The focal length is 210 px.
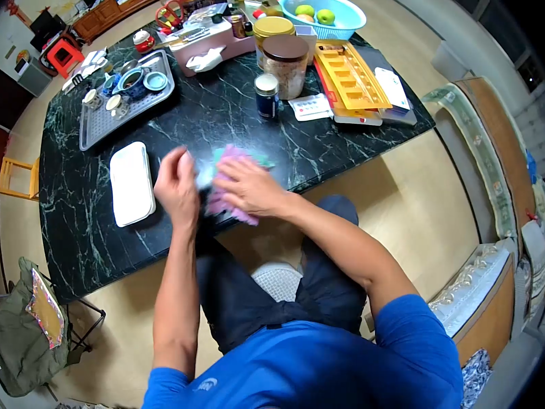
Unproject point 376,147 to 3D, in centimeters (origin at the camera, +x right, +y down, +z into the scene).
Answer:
(26.3, -14.4, 46.9)

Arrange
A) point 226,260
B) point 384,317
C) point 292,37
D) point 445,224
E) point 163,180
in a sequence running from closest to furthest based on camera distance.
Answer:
point 384,317
point 163,180
point 292,37
point 226,260
point 445,224

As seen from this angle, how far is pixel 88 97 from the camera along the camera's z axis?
0.414 metres

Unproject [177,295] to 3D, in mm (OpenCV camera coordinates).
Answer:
(-160, 155, 308)

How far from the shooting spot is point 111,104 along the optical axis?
0.405 m

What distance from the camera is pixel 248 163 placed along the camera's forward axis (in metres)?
0.438

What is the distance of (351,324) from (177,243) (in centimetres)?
41.7

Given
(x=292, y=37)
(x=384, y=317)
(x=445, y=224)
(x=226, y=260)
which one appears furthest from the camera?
(x=445, y=224)

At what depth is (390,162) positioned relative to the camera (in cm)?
101.1

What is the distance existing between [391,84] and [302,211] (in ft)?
1.474

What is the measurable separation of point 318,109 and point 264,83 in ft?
0.532

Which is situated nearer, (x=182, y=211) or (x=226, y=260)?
(x=182, y=211)

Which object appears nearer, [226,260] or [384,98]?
[384,98]

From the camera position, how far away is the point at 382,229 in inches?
39.15

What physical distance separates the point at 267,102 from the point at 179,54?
1.026ft

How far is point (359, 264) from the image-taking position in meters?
0.328

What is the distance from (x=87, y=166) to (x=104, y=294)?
81.9 cm

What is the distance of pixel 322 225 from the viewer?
1.176ft

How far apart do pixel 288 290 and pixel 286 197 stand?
1.132 ft

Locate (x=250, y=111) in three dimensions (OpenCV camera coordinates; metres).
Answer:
(-0.051, -0.227, 0.477)

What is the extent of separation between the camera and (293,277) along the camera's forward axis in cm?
60.8

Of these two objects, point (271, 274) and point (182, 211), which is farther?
point (271, 274)

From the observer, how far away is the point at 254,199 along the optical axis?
15.25 inches
